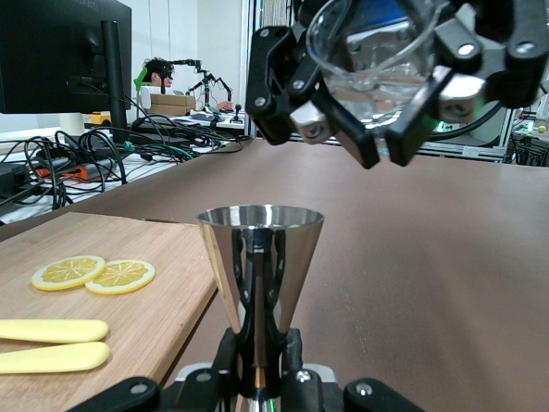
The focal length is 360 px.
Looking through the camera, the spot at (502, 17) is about 157 millimeters away.
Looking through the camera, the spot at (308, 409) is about 93 millimeters away.
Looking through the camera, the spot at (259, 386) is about 134 millimeters away.
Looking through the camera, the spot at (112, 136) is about 963 millimeters away.
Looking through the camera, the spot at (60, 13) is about 851 millimeters away.
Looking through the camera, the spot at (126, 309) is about 280 millimeters away.
